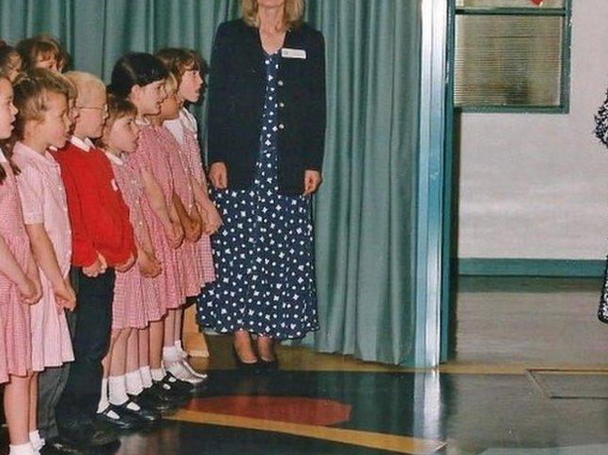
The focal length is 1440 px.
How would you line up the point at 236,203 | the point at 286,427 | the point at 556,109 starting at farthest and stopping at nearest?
1. the point at 556,109
2. the point at 236,203
3. the point at 286,427

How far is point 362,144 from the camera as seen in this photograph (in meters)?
6.21

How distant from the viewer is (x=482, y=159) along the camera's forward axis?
8952 mm

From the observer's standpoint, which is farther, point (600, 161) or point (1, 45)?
point (600, 161)

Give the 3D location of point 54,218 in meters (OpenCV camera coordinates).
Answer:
(-0.73, -0.03, 4.23)

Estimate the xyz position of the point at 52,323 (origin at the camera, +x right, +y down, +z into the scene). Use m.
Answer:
(-0.74, 0.28, 4.22)

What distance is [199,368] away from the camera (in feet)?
19.6

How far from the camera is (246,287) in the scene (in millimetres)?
5959

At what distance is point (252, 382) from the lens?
18.7 feet

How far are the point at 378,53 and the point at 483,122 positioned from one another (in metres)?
2.97

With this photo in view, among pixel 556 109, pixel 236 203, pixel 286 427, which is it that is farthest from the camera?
pixel 556 109

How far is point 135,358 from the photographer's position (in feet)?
16.9

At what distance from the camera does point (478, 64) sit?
8949 millimetres

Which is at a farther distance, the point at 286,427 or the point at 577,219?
the point at 577,219

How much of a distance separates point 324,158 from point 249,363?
996 millimetres

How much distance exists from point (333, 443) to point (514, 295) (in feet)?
12.2

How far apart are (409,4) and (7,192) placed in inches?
98.0

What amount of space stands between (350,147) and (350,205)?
0.83 ft

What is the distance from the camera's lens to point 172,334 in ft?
18.8

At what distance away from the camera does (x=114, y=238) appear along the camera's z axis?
4560mm

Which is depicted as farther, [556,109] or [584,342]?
[556,109]

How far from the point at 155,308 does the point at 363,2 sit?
1.82m

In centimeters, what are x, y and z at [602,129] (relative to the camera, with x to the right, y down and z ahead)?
(103, -34, 495)
